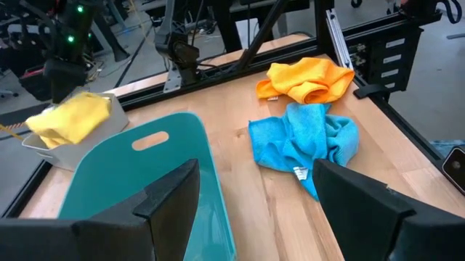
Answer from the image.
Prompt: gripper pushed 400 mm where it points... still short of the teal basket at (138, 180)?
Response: no

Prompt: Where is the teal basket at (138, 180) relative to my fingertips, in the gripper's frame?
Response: left: 177 mm, then down: 161 mm, then forward: 256 mm

